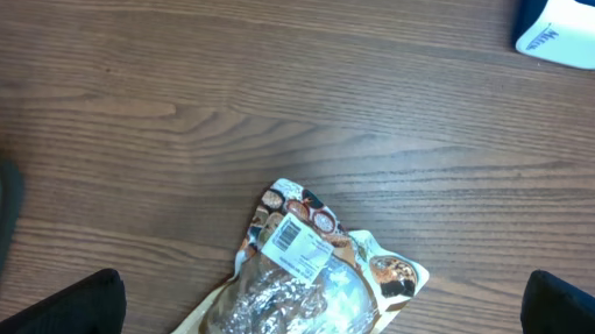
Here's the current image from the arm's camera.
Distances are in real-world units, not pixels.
<question>how far is it the point at (255,167) to the point at (264,99)</question>
<answer>63 mm</answer>
<question>please estimate depth for the point at (243,326)</question>
<answer>312 mm</answer>
<question>the point at (172,114) vs the point at (374,301), which is further away</question>
<answer>The point at (172,114)</answer>
<question>So how far away from us is the point at (423,109) in this picture?</question>
<answer>346 mm</answer>
